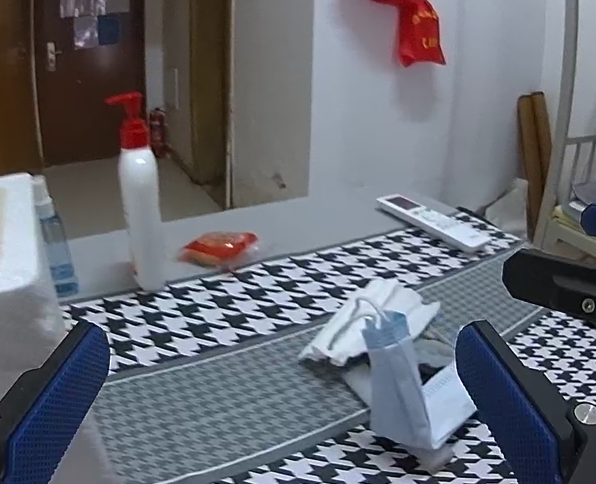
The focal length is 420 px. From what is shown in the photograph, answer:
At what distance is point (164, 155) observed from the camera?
11.756 feet

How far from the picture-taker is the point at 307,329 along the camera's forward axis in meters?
0.377

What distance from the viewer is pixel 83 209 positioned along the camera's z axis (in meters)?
2.494

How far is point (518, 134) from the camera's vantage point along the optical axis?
212.2cm

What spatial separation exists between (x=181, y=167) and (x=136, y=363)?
10.521ft

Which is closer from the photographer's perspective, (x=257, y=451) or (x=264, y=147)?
(x=257, y=451)

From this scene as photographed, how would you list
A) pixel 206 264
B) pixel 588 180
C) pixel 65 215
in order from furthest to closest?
pixel 65 215, pixel 588 180, pixel 206 264

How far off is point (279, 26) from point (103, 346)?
166.7 cm

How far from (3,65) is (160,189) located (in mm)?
1427

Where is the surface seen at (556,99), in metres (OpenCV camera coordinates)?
(1.526, -0.789, 2.021)

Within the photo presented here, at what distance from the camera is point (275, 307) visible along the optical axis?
406 millimetres

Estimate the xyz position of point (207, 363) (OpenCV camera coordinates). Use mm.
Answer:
(-73, 101, 330)

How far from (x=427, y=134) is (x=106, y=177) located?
2.484 m

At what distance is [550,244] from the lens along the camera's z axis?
1368 millimetres

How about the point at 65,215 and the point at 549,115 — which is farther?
the point at 65,215

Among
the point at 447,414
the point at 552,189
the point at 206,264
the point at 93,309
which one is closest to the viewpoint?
the point at 447,414

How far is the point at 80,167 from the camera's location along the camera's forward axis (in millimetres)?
3288

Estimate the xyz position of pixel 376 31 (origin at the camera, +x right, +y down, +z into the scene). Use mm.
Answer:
(303, -787, 1426)

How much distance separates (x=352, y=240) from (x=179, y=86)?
2.928 m

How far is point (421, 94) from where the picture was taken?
164.7 centimetres

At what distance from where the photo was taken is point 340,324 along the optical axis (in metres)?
0.344

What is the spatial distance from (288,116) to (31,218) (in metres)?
1.500

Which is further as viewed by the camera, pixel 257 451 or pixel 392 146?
pixel 392 146
